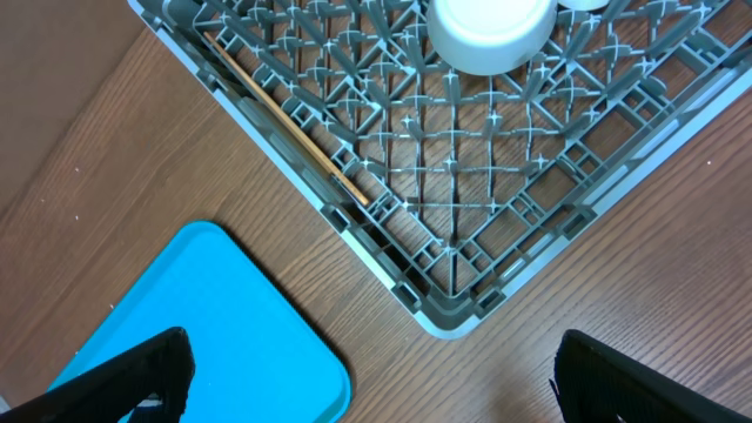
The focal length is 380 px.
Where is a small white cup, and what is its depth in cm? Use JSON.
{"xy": [489, 34], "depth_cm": 31.5}
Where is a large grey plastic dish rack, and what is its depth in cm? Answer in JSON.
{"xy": [380, 48], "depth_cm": 41.7}
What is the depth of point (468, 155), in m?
0.405
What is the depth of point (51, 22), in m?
0.431
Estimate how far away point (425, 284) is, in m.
0.401
